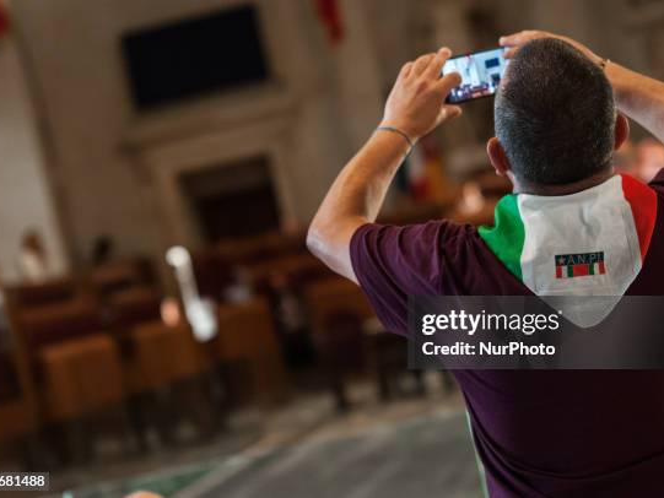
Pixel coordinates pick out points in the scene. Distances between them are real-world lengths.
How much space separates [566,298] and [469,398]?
0.20 metres

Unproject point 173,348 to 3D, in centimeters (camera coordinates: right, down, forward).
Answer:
(-81, 51, 1046)

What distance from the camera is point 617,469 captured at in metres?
1.64

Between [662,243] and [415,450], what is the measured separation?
6.94 feet

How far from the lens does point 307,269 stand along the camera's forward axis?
11962mm

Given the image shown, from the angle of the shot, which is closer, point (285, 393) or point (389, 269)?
point (389, 269)

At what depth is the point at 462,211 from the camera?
1053cm

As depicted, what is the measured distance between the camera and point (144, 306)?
36.9ft

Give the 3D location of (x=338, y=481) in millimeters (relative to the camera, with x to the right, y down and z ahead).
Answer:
(11, 401, 3506)

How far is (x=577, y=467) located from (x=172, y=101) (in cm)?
2222

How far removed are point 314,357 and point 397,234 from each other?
10.7m

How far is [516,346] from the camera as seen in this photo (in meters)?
1.65

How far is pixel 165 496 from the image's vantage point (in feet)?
10.6

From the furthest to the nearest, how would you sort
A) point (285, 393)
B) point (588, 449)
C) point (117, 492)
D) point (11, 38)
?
1. point (11, 38)
2. point (285, 393)
3. point (117, 492)
4. point (588, 449)

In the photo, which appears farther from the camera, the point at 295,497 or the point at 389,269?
the point at 295,497

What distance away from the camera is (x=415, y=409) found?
28.5ft

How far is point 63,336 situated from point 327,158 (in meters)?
13.5

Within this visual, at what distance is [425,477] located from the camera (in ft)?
11.4

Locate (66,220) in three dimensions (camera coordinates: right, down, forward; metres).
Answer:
(-3.05, -0.33, 23.42)

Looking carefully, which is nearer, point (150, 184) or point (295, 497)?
point (295, 497)

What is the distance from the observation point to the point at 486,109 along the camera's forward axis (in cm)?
1426

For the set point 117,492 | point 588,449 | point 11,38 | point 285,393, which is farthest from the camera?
point 11,38

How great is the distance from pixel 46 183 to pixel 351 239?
20.9m
